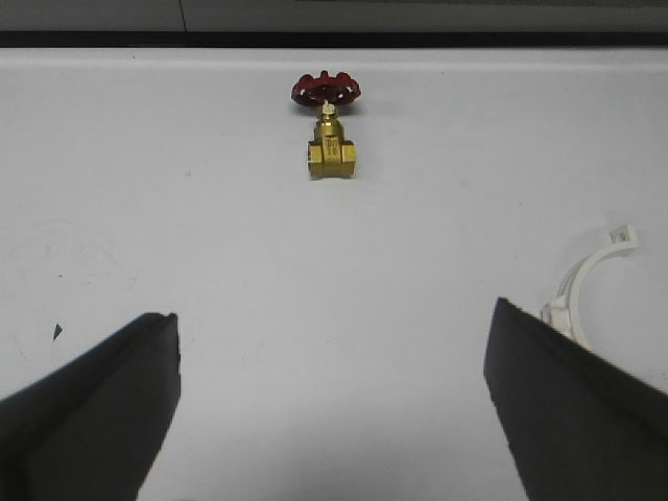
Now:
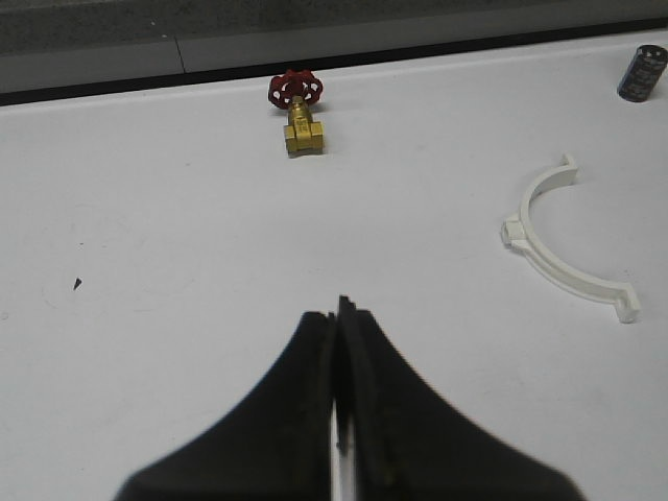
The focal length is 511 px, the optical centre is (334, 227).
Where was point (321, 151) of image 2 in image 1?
[350, 177]
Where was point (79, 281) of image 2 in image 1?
[59, 328]
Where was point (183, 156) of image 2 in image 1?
[183, 159]
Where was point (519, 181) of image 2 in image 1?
[568, 245]
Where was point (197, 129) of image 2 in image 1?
[201, 121]
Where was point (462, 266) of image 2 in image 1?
hidden
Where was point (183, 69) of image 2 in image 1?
[183, 25]
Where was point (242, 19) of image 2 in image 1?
out of view
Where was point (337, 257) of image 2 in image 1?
[359, 326]
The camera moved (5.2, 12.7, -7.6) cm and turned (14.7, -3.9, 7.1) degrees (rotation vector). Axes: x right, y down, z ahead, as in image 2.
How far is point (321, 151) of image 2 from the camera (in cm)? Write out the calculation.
In image 1: (350, 177)
Lens distortion: small
Corrected for the turn = (350, 177) rotated by (-14.7, 3.9, -7.1) degrees = (387, 305)
Shift in y = 305 - 151 = 154 px
Pixels from centre = 305 - 227 = 78 px
Depth = (focal length * move down - pixels from centre * move ahead) / shift = (511 * 12.7 - 78 * (-7.6)) / 154 = (6489.7 - (-592.8)) / 154 = 7082.5 / 154 = 46.0 cm
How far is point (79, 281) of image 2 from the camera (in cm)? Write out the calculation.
In image 1: (59, 328)
Lens distortion: small
Corrected for the turn = (59, 328) rotated by (-14.7, 3.9, -7.1) degrees = (102, 503)
Shift in y = 503 - 281 = 222 px
Pixels from centre = 503 - 227 = 276 px
Depth = (focal length * move down - pixels from centre * move ahead) / shift = (511 * 12.7 - 276 * (-7.6)) / 222 = (6489.7 - (-2097.6)) / 222 = 8587.3 / 222 = 38.7 cm
